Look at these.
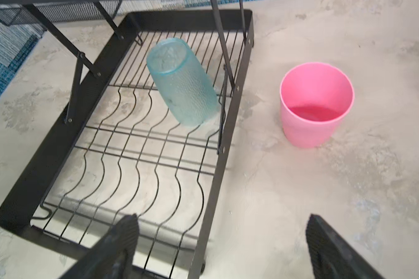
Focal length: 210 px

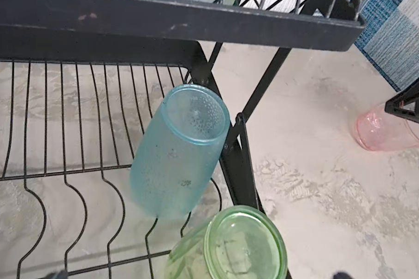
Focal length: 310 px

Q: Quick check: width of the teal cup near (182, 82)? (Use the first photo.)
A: 0.067 m
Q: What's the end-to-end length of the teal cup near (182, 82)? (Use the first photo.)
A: Estimated 0.128 m.
